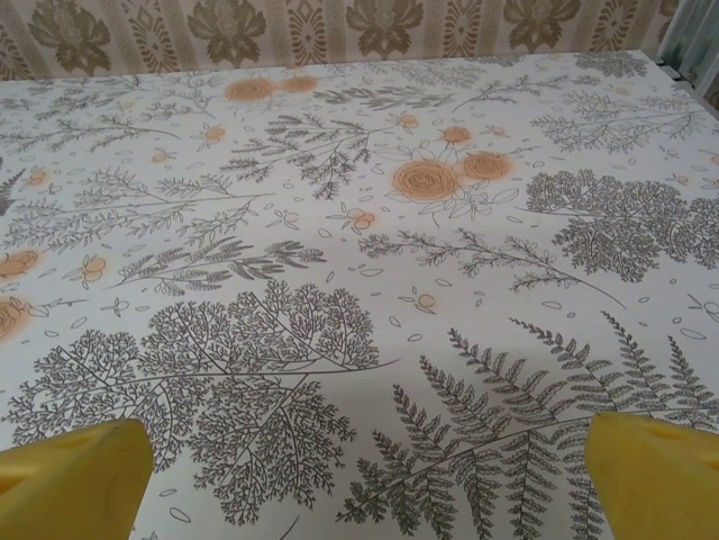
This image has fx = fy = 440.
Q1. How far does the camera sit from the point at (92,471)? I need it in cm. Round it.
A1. It's 8 cm away.

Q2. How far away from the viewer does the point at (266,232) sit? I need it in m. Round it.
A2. I'd say 0.25 m.

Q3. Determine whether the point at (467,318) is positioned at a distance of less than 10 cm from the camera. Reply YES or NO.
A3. NO

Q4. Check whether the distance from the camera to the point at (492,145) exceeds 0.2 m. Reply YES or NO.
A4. YES

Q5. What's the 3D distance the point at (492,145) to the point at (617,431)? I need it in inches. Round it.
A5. approx 10 in

